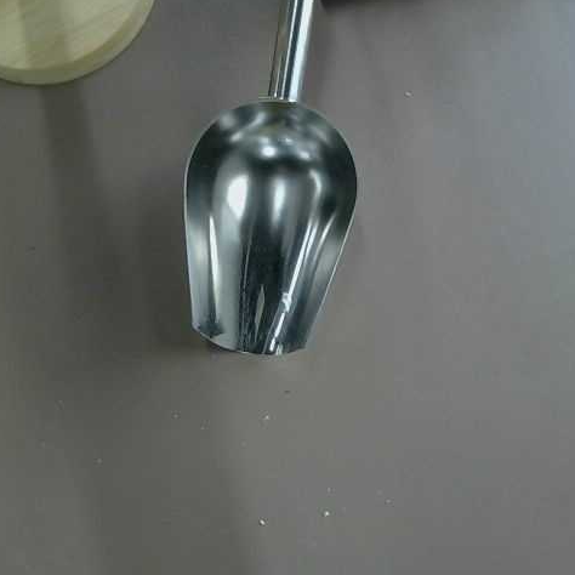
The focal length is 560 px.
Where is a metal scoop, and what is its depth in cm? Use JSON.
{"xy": [271, 171], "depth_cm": 31.7}
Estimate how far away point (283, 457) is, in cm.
34.4
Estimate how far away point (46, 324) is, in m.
0.352
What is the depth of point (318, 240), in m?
0.324
